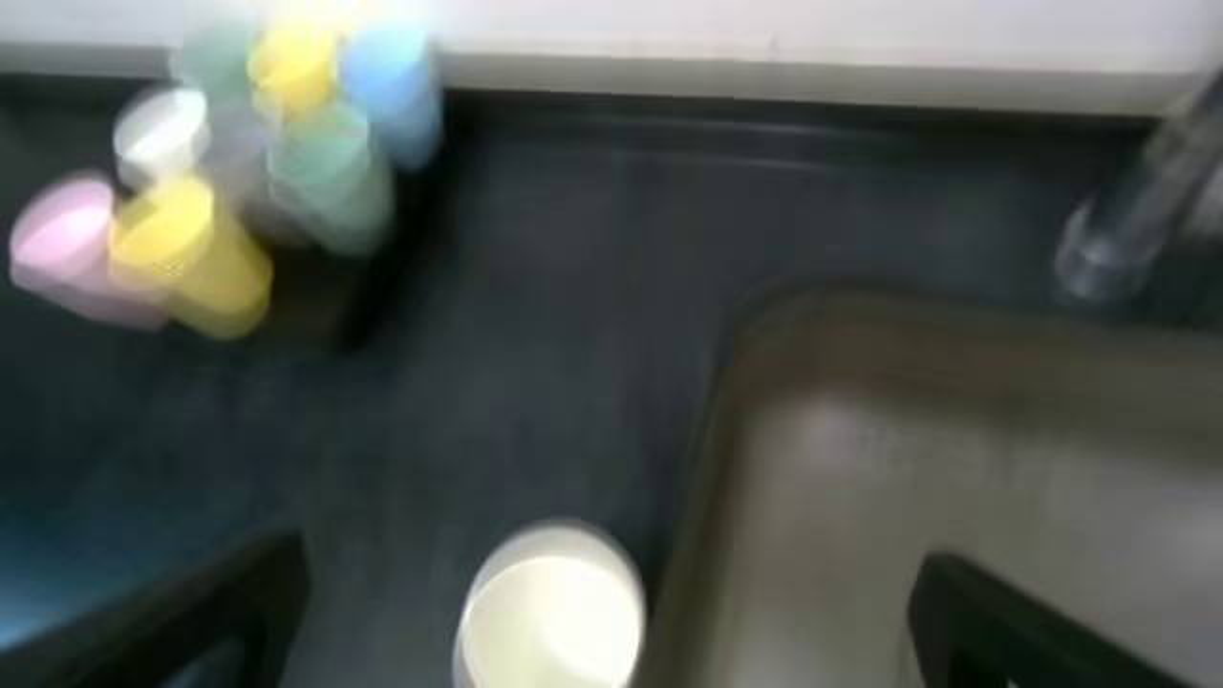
the yellow cup at (x=184, y=251) width, estimated: 0.081 m
camera depth of the yellow cup at (x=184, y=251): 0.434 m
